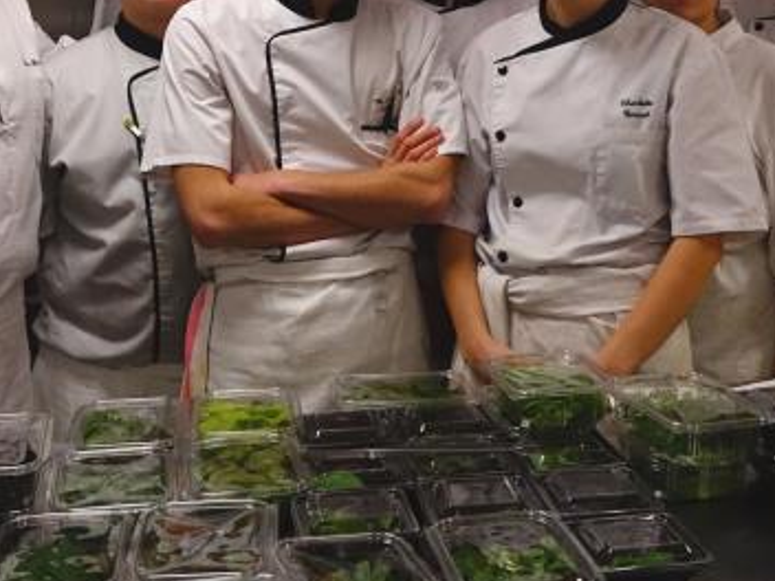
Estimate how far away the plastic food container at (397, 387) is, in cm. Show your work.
Opposite edges: (332, 398), (461, 391)
Real size ~ 16.2 cm
Size in pixels = sqrt((461 - 332)**2 + (398 - 391)**2) = 129 px
Focal length ~ 1230 px
Depth = focal length * real size / size in pixels = 1230 * 16.2 / 129 = 154.5 cm
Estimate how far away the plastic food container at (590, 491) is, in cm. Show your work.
Opposite edges: (542, 492), (645, 484)
Real size ~ 10.6 cm
Size in pixels = sqrt((645 - 542)**2 + (492 - 484)**2) = 103 px
Depth = focal length * real size / size in pixels = 1230 * 10.6 / 103 = 126.6 cm
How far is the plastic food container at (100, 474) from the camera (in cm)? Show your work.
Opposite edges: (47, 481), (171, 476)
Real size ~ 12.8 cm
Size in pixels = sqrt((171 - 47)**2 + (481 - 476)**2) = 124 px
Depth = focal length * real size / size in pixels = 1230 * 12.8 / 124 = 127.0 cm
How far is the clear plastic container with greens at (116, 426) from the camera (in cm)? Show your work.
Opposite edges: (73, 426), (175, 419)
Real size ~ 11.8 cm
Size in pixels = sqrt((175 - 73)**2 + (426 - 419)**2) = 102 px
Depth = focal length * real size / size in pixels = 1230 * 11.8 / 102 = 142.3 cm
